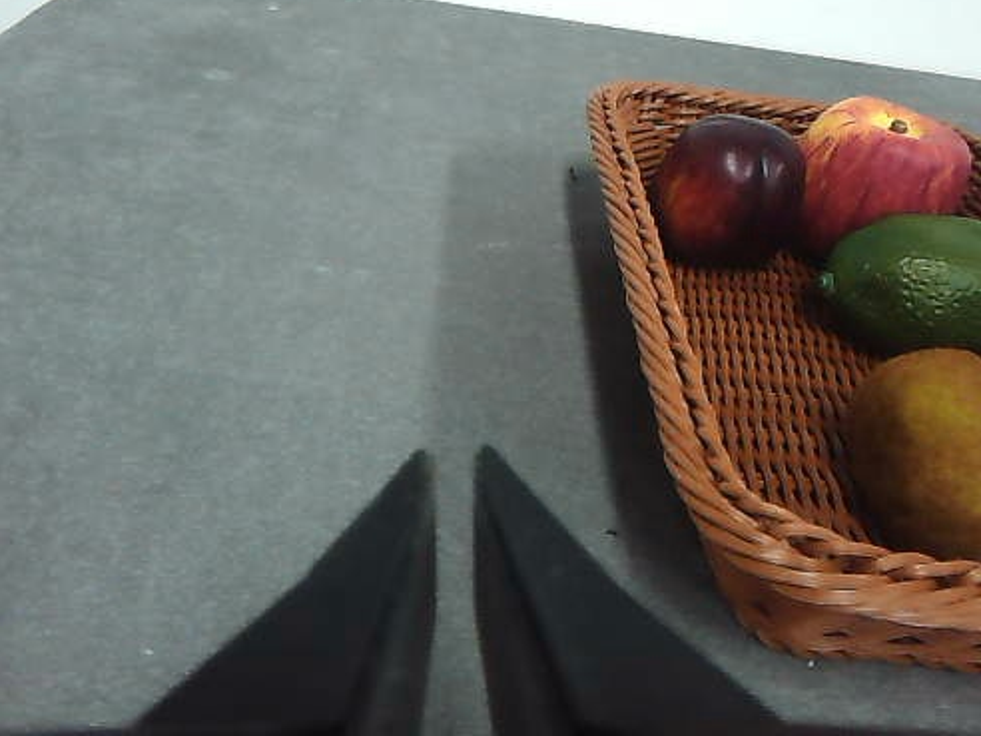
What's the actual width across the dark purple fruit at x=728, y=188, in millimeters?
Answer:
59
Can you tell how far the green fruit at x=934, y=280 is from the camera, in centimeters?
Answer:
33
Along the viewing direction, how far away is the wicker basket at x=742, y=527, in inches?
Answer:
8
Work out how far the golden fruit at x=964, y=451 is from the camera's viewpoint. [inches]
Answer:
10
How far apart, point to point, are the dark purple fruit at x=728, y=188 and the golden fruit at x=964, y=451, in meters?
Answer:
0.14
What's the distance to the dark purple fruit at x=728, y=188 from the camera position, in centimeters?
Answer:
36
